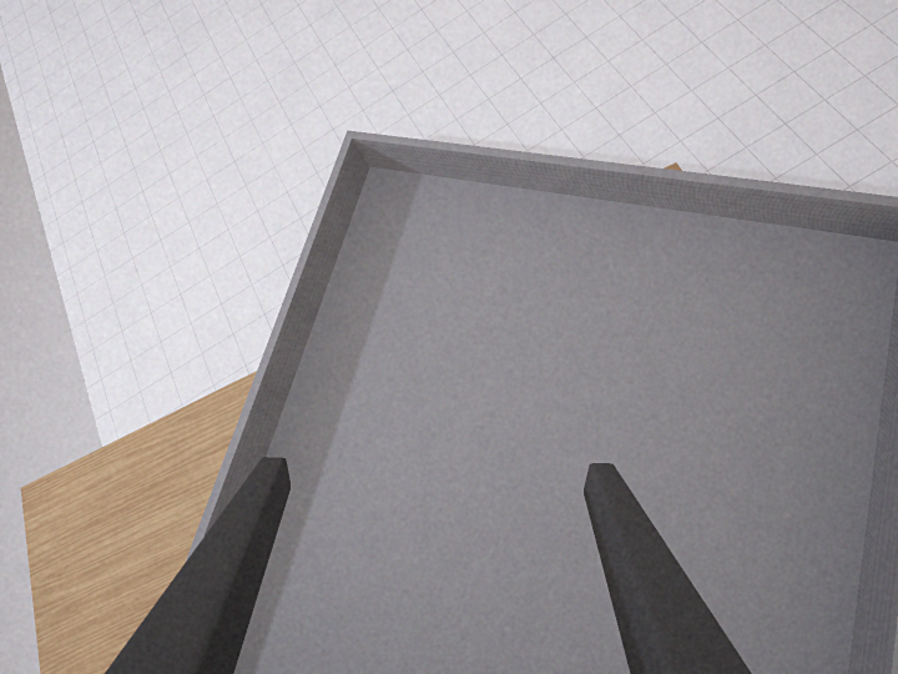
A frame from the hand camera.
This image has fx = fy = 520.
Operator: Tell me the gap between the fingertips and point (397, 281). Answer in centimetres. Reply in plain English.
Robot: 20.8 centimetres, roughly.
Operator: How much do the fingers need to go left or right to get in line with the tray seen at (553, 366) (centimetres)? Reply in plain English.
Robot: It comes to 5.7 centimetres right.
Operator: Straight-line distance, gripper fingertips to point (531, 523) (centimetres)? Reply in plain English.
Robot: Looks like 16.2 centimetres.
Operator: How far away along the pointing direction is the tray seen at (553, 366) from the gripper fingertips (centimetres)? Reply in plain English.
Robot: That'd be 14.4 centimetres.
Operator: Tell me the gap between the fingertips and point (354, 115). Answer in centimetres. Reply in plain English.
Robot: About 30.7 centimetres.
